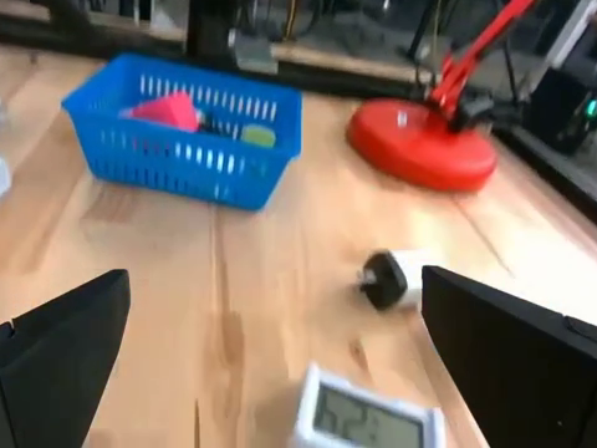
Please tell me the depth of the basket as seen from the camera.
26.4 centimetres

how wide is the basket, more than 20 centimetres? Write 1 for yes and 0 for no.
0

